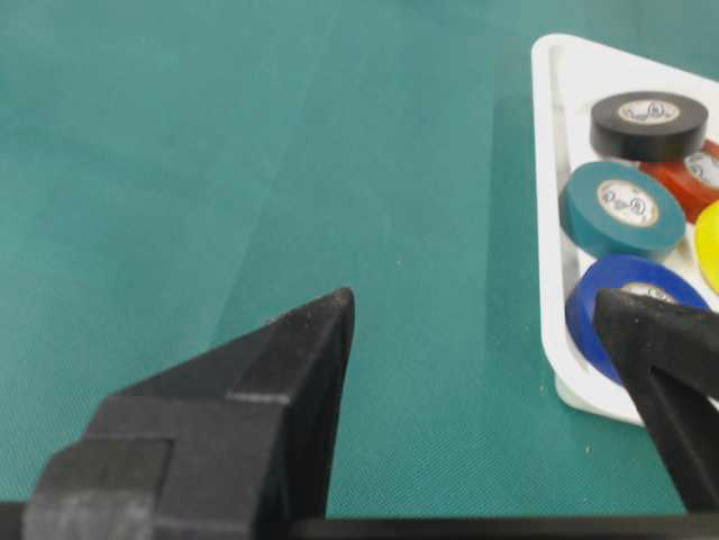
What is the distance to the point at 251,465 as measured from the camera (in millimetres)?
75

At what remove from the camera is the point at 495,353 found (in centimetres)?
34.7

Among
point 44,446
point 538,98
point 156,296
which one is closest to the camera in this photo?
point 44,446

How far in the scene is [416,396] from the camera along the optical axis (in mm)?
322

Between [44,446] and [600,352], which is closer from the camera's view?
[44,446]

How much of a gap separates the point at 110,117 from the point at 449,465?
0.25m

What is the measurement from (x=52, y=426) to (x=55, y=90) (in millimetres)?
202

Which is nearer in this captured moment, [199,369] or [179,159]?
[199,369]

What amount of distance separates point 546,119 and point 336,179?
0.12m

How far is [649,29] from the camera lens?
0.61m

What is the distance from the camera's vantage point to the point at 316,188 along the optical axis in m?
0.39

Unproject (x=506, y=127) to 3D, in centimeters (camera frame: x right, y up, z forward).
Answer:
(9.7, 9.8, 46.8)

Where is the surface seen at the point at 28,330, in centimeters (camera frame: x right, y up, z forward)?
(-13.3, -2.0, 29.8)

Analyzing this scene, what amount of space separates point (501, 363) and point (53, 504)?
292mm

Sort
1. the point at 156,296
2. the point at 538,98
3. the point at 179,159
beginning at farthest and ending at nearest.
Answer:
1. the point at 538,98
2. the point at 179,159
3. the point at 156,296

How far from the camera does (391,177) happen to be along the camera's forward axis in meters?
0.41

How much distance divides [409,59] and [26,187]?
0.27 metres

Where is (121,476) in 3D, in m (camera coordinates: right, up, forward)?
(-0.023, -0.019, 0.072)

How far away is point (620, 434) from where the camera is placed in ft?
1.09

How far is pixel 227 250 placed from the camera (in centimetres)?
35.0

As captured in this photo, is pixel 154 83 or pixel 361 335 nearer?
pixel 361 335

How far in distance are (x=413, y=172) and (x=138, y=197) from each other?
0.15 m

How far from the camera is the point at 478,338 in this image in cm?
35.1
